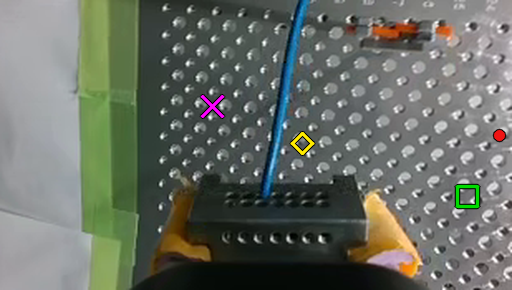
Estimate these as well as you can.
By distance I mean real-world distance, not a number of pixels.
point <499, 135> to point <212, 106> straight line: 209 mm.
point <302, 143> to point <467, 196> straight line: 125 mm.
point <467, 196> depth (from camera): 354 mm.
